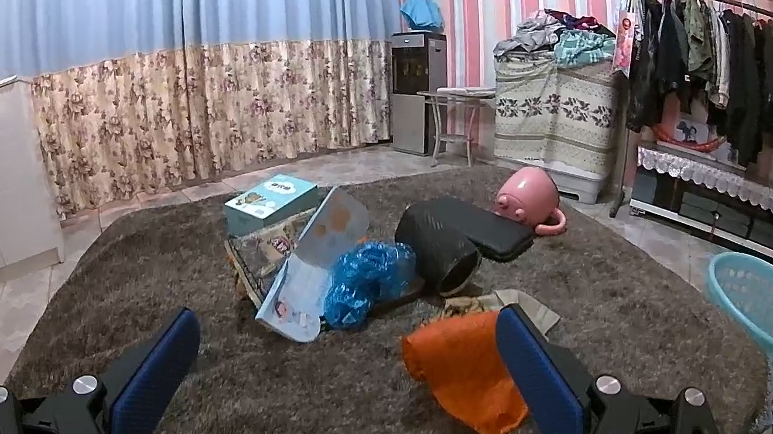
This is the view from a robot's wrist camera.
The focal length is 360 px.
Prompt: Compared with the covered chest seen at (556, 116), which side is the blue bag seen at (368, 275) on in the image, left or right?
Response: Left

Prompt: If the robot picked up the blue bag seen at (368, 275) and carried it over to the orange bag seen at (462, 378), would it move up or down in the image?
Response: Down

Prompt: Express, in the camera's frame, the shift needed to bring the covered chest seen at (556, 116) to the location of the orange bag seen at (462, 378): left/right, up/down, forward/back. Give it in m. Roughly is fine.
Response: 1.14 m to the left, 0.64 m down and 1.58 m back

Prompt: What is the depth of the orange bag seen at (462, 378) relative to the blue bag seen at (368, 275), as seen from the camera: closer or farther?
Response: Closer

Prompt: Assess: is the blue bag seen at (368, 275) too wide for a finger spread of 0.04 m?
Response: Yes

